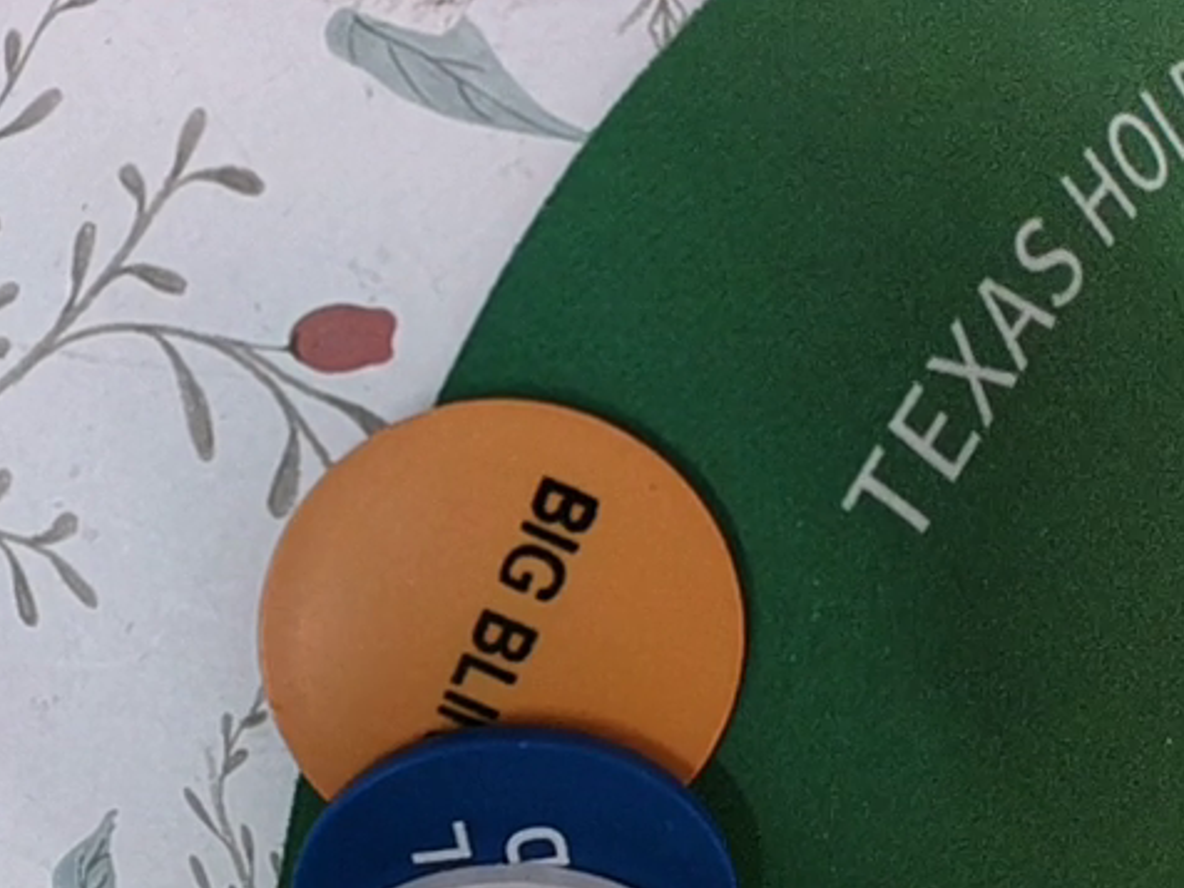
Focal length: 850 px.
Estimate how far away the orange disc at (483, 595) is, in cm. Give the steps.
Physical span ≈ 4.7 cm
Edges: (262, 605), (739, 585)
Span in pixels = √((739 - 262)² + (605 - 585)²) = 477 px
Distance from the camera = focal length · physical span / span in pixels = 850 · 4.7 / 477 = 8.4 cm
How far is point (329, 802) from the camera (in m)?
0.083
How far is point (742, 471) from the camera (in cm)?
8.3
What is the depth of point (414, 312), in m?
0.084
